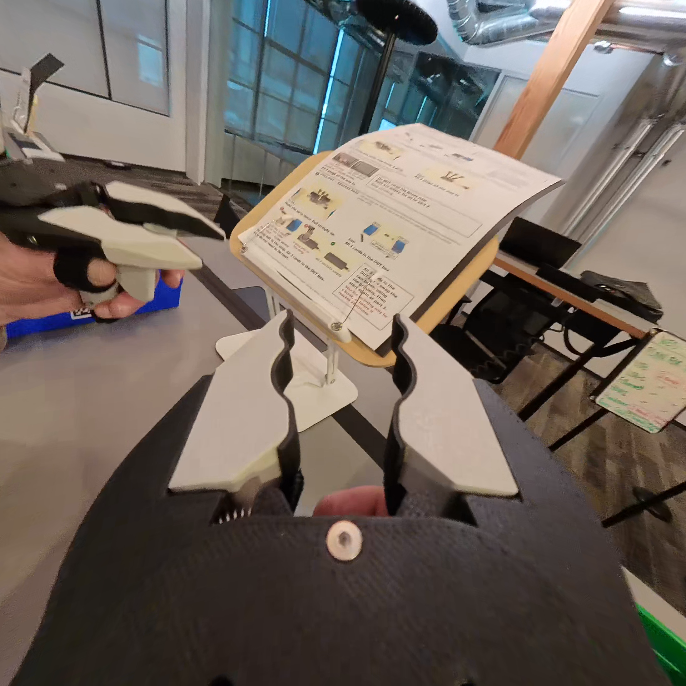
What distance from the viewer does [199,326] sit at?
517mm

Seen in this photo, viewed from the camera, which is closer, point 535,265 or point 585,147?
point 535,265

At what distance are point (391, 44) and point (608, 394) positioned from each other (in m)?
1.833

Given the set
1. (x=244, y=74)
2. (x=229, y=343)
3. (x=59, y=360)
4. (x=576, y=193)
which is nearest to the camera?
(x=59, y=360)

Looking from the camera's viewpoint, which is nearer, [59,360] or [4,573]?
[4,573]

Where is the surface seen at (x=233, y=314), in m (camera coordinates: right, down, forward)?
(-0.218, -0.056, 0.574)

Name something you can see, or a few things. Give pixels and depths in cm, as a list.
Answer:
- grey table [74,401]: 34.5 cm

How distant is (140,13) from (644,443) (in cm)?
740.6

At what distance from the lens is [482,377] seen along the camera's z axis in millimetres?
1724

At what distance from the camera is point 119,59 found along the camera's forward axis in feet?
11.826

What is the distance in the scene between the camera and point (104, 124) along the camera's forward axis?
3804mm

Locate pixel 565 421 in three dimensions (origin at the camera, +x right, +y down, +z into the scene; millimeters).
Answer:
(2057, 729, 2662)

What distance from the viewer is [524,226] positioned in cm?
140.4

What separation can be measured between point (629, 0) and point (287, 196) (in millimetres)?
2807

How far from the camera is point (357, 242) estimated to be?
1.262ft

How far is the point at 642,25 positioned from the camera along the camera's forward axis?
1717mm

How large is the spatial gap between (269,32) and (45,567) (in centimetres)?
652.0

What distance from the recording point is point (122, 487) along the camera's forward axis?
0.200 ft
